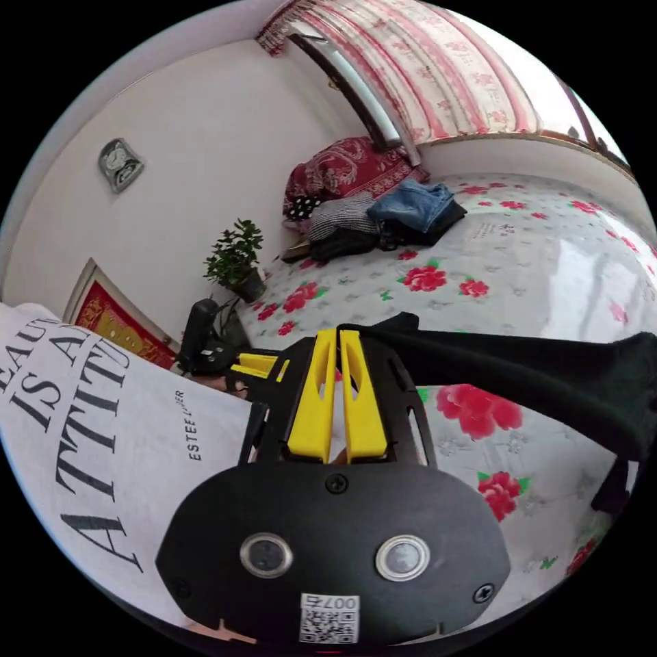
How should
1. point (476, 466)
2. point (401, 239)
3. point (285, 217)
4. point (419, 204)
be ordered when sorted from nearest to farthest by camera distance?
point (476, 466), point (419, 204), point (401, 239), point (285, 217)

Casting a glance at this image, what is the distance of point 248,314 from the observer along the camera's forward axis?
1573 millimetres

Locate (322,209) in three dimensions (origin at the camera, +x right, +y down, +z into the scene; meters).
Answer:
(-0.053, -0.976, 1.301)

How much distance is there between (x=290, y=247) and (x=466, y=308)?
7.054 ft

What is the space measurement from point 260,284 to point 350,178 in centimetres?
136.5

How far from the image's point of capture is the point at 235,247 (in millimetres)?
1421

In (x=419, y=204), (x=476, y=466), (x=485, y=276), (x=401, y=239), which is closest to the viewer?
(x=476, y=466)

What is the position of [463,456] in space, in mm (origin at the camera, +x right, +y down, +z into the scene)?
(324, 290, 343)

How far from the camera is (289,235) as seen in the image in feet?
7.187

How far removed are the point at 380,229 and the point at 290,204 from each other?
1.337 meters

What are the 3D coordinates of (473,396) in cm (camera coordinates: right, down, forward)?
(38.8, 16.4, 42.0)

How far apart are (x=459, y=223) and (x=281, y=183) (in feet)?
6.479

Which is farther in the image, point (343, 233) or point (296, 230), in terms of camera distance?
point (296, 230)

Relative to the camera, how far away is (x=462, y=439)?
0.370m

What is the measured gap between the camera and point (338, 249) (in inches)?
52.95

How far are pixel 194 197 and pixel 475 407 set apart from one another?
2.503m

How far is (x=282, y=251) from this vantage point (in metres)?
2.244

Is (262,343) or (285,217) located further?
(285,217)

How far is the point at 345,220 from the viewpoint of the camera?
3.823 feet

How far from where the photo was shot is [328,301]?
1.084 m

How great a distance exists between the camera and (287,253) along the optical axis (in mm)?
1900

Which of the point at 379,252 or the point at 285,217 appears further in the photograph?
the point at 285,217

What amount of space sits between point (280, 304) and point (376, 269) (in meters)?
0.726
